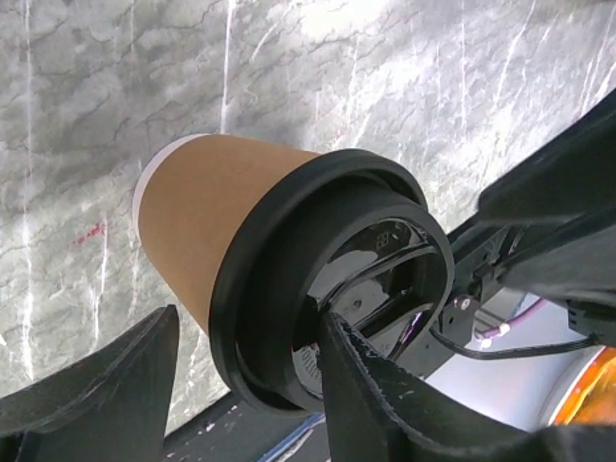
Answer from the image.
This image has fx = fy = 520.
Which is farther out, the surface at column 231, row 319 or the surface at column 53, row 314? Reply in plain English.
Comparing the surface at column 53, row 314 and the surface at column 231, row 319, the more distant object is the surface at column 53, row 314.
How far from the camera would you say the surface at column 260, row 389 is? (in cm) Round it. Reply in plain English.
The camera is separated from the surface at column 260, row 389 by 15 centimeters.
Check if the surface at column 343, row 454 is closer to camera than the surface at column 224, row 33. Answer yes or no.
yes
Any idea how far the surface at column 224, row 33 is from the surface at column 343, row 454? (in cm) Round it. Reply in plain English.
The real-world distance between the surface at column 224, row 33 and the surface at column 343, row 454 is approximately 17 centimeters.
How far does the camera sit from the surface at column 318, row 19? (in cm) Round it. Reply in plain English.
The photo places the surface at column 318, row 19 at a depth of 24 centimeters.
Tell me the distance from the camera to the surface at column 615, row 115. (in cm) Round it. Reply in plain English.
The estimated depth of the surface at column 615, row 115 from the camera is 17 centimeters.
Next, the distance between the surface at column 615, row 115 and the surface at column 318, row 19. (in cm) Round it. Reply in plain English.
In the real scene, the surface at column 615, row 115 and the surface at column 318, row 19 are separated by 13 centimeters, point to point.
